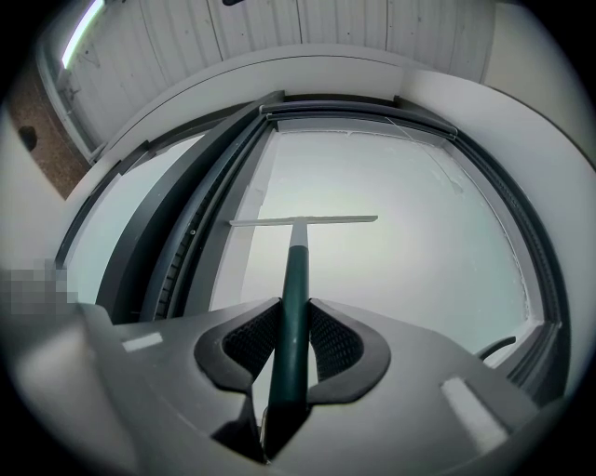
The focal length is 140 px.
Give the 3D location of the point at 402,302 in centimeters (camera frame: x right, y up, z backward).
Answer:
(14.4, -9.4, -15.8)

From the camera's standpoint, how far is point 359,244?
0.692 feet

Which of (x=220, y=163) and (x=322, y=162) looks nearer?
(x=220, y=163)

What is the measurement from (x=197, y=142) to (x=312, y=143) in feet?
1.063

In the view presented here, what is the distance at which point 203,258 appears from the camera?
0.163m

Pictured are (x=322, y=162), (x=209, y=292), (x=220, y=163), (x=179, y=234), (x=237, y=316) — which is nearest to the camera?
(x=237, y=316)

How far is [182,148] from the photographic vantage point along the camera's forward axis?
498 mm

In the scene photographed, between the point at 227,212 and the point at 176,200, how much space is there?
82mm

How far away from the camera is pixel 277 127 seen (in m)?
0.458

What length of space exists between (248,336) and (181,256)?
0.136m

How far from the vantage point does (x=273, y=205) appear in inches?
10.42

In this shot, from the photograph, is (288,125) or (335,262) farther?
(288,125)

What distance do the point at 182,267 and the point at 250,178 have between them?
237 mm

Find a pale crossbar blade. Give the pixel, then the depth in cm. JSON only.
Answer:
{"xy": [303, 220], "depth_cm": 16.3}

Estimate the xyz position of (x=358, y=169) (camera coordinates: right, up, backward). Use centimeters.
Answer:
(14.8, 16.2, -31.4)

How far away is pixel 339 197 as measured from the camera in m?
0.267

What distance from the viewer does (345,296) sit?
0.173m

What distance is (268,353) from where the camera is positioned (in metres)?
0.078
